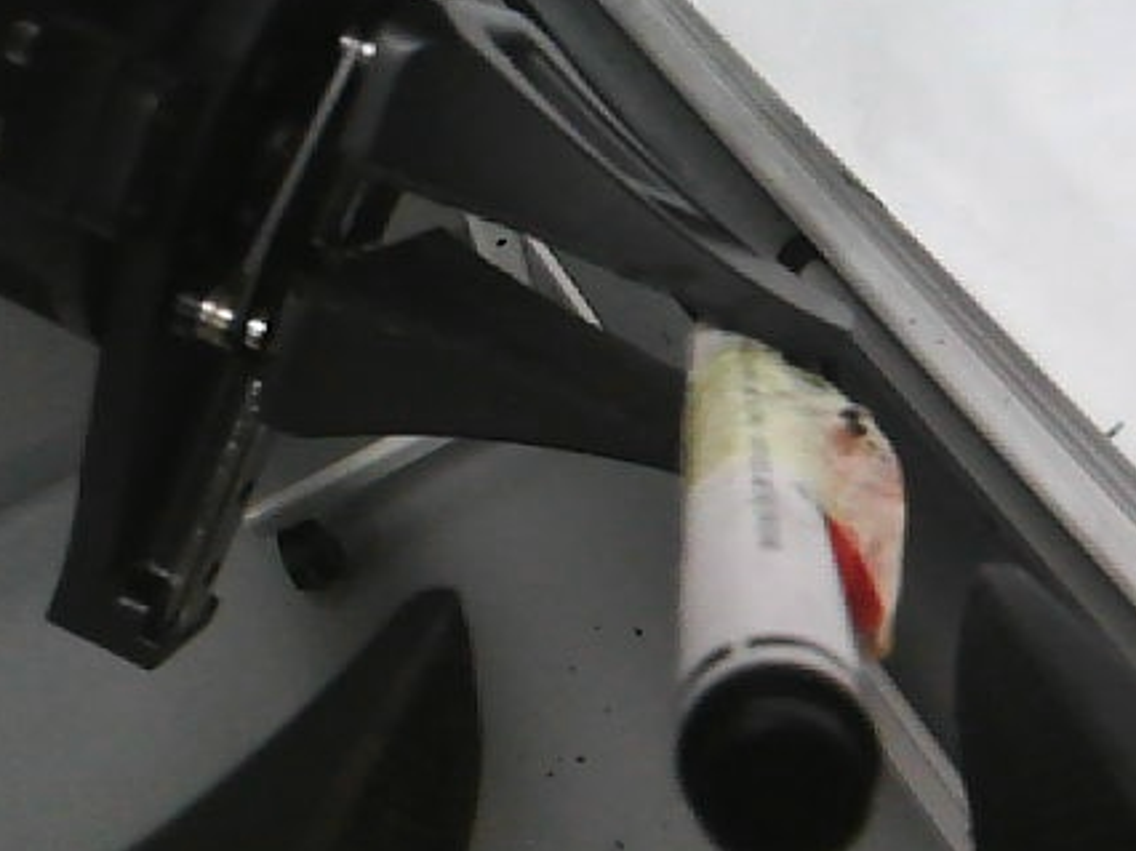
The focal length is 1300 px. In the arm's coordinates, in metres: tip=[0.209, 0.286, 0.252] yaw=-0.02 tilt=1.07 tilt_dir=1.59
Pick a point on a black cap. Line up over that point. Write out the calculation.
Black cap: at (774, 774)
Spot straight below the gripper: (727, 676)
Offset right in the picture ≈ 0.004 m
Offset up in the picture ≈ -0.016 m
Picture right, in the arm's axes = (cos(yaw), sin(yaw)) = (cos(-0.02), sin(-0.02)) = (1.000, -0.020)
Picture up, in the arm's axes = (-sin(yaw), cos(yaw)) = (0.020, 1.000)
Move = offset right · picture right + offset up · picture up = 0.004 · (1.000, -0.020) + (-0.016) · (0.020, 1.000) = (0.004, -0.016) m
New position = tip + move = (0.209, 0.286) + (0.004, -0.016) = (0.213, 0.270) m
Distance to move = √(0.004² + (-0.016)²) = 0.016 m
Already lined up (within 0.02 m)? 0.016 < 0.02, so yes
